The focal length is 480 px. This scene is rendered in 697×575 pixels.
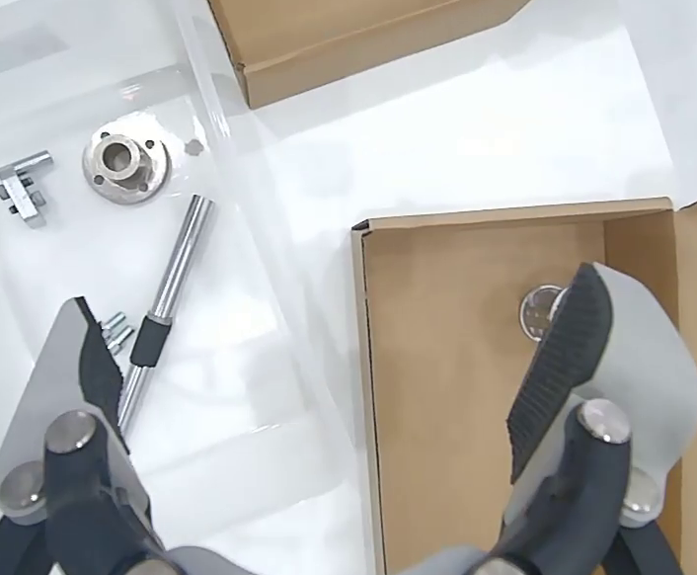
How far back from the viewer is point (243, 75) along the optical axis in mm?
283

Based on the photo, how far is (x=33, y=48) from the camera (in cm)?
27.6

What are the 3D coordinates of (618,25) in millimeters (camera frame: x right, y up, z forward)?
(224, 214, 366)

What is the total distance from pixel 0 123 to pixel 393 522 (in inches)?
15.97

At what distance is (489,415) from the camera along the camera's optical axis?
38.1 centimetres

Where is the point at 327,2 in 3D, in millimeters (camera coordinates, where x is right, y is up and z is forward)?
(-17, 210, 334)

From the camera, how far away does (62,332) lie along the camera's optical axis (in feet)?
0.341

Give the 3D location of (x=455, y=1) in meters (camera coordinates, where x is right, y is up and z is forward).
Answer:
(0.065, 0.173, 0.274)

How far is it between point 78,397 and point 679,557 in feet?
1.339

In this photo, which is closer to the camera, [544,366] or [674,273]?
[544,366]

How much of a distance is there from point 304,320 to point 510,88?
0.243m

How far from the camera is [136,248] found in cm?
33.3

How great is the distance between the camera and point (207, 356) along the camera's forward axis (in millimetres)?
347

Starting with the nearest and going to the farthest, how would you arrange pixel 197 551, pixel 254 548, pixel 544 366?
pixel 197 551 < pixel 544 366 < pixel 254 548

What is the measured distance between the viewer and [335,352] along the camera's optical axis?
358mm

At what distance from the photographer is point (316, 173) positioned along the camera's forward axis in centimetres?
34.6

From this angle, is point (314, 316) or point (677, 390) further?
point (314, 316)

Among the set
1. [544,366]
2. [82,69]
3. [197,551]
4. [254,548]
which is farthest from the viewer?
[254,548]

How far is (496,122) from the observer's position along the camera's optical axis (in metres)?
0.360

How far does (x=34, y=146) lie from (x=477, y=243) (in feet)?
1.074

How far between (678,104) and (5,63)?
46.72 inches

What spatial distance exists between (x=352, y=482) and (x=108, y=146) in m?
0.296

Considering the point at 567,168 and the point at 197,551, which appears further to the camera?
the point at 567,168
